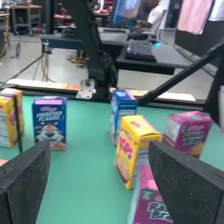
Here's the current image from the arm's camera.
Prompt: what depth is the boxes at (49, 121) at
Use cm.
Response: approx. 41.8 centimeters

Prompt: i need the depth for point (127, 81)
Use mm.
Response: approx. 3192 millimeters

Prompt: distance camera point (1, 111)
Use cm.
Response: approx. 39.4 centimeters

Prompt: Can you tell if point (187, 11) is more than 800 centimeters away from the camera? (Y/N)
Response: N

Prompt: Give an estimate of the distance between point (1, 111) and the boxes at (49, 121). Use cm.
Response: approx. 10.3 centimeters

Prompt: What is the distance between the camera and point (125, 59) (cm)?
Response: approx. 105.9 centimeters

